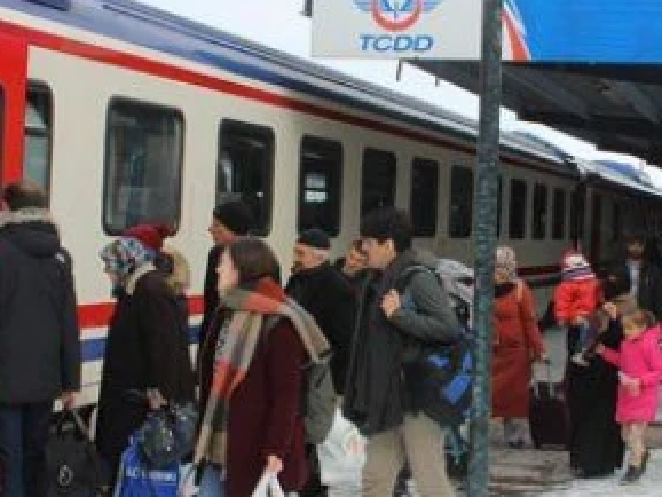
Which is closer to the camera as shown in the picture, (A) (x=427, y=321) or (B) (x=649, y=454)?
(A) (x=427, y=321)

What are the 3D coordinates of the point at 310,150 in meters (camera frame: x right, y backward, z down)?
(-0.17, -11.96, -0.80)

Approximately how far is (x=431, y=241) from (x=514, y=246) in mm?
4563

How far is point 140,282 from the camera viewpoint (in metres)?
6.77

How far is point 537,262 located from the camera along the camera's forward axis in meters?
21.0

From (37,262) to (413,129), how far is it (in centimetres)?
862

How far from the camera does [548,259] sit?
21.8 metres

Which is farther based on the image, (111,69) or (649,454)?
(649,454)

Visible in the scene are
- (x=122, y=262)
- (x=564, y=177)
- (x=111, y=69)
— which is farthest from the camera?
(x=564, y=177)

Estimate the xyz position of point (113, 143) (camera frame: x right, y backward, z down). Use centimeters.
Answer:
(-130, -879, -63)

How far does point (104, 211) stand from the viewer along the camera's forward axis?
8.72 meters

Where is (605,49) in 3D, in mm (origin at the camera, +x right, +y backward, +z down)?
(1933, -10380, -1402)

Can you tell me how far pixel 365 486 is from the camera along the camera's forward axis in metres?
6.50

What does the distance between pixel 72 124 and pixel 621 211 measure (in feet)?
74.8

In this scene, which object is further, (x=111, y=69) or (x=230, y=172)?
(x=230, y=172)

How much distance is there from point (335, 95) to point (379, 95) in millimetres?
2658

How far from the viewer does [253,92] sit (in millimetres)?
10798

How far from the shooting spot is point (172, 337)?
6747 mm

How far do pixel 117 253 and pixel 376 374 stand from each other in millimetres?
1354

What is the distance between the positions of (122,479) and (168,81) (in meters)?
3.38

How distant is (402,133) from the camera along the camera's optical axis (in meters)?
14.3

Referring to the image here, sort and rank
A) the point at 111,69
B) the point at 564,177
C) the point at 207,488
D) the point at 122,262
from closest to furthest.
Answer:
the point at 207,488 → the point at 122,262 → the point at 111,69 → the point at 564,177

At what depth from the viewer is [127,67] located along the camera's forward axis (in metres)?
8.90
